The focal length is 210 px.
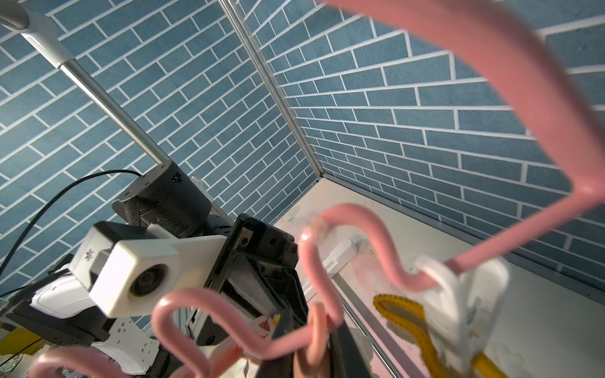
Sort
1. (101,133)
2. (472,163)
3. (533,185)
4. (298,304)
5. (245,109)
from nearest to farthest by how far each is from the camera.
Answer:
(298,304), (533,185), (472,163), (101,133), (245,109)

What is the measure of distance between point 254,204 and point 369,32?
68.3 cm

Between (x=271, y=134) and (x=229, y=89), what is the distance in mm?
205

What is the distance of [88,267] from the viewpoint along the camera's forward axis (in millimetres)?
112

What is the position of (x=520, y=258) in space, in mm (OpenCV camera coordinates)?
(422, 114, 415)

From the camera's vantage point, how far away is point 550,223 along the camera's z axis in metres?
0.089

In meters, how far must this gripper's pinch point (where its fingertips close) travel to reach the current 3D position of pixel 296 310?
0.070

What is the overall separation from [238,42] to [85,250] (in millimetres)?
772

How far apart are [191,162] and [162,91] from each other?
0.209m

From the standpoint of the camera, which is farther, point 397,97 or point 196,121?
point 196,121

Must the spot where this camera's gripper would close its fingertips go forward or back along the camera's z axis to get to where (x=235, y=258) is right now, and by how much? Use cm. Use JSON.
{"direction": "forward", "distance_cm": 6.8}

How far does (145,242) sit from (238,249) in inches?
2.62

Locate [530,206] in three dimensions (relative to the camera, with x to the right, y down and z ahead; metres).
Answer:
(0.370, 0.016, 0.348)

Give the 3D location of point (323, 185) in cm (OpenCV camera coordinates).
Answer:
(7.6, -4.0, 88.6)

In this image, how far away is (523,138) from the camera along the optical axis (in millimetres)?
291

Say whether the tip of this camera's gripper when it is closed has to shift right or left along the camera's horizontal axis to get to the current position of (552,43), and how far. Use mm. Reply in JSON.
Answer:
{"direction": "right", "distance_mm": 254}

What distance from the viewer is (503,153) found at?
0.325 meters

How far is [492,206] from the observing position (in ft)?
1.323

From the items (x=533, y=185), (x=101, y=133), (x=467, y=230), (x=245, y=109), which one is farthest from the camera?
(x=245, y=109)

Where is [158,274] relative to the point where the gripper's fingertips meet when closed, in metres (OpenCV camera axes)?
(-0.080, -0.011, 0.019)

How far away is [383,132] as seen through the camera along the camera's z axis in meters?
0.499

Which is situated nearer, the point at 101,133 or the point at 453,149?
the point at 453,149

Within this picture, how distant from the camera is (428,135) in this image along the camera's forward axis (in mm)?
412

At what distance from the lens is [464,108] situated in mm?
327

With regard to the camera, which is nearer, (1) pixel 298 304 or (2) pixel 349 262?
(1) pixel 298 304

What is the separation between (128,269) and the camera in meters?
0.102

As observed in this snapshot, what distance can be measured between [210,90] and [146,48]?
17.9 cm
